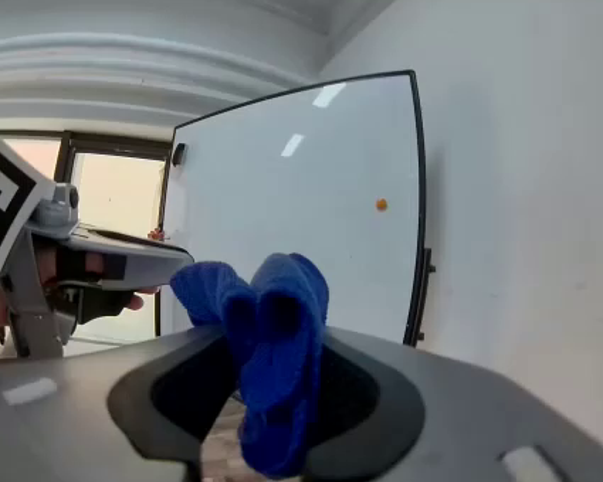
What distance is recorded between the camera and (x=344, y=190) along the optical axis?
67.6cm

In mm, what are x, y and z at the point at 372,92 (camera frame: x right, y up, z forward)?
(256, 489, 621)

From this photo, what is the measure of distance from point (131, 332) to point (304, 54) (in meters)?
2.714

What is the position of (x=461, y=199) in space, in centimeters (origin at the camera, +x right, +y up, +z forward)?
(59.8, 13.9, 71.3)

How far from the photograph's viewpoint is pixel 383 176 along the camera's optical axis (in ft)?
2.066

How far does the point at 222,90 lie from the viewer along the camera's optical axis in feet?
3.410

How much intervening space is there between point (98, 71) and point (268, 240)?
1.386m

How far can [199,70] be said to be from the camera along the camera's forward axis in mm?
861

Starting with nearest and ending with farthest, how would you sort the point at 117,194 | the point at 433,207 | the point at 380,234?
1. the point at 380,234
2. the point at 433,207
3. the point at 117,194

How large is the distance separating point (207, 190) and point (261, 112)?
1.369 ft

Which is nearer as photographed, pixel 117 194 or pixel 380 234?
pixel 380 234

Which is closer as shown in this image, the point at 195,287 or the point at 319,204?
the point at 195,287

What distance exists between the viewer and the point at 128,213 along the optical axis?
1260mm

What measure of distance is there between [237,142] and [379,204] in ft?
2.022

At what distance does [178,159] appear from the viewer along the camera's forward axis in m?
0.924

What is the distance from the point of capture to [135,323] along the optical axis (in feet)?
4.388

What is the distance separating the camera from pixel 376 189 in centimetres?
63.9

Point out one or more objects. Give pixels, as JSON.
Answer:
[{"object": "cloth", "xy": [274, 352]}]
